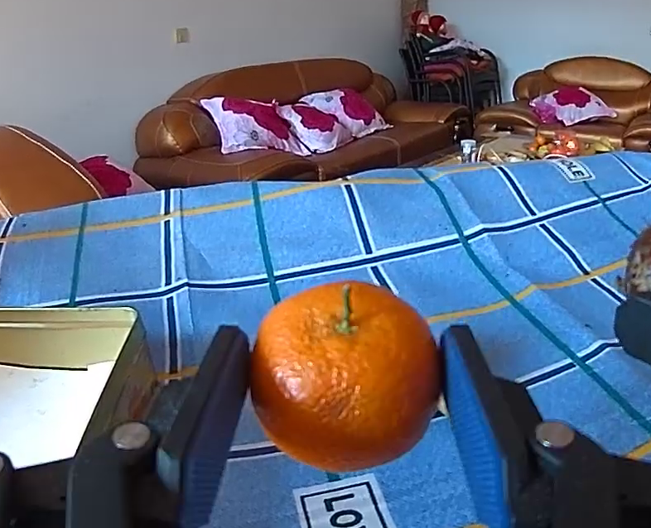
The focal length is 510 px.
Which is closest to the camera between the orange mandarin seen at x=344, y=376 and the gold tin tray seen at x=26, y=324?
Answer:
orange mandarin
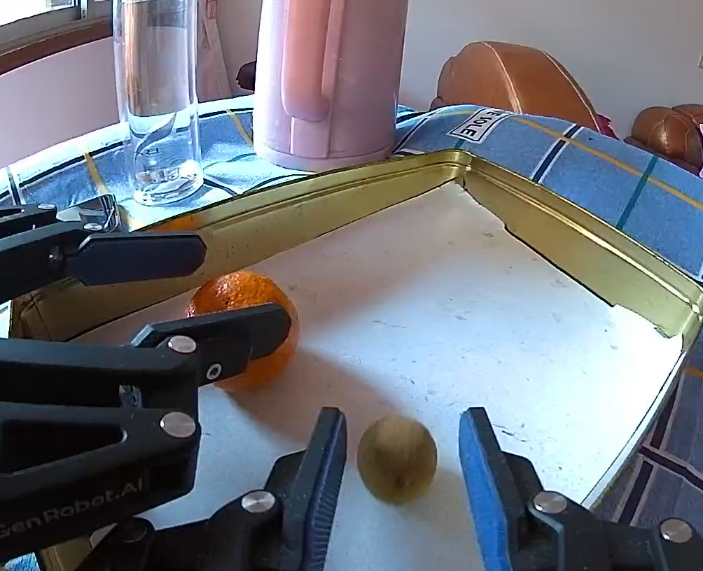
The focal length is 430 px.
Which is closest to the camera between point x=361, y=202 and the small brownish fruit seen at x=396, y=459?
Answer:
small brownish fruit seen at x=396, y=459
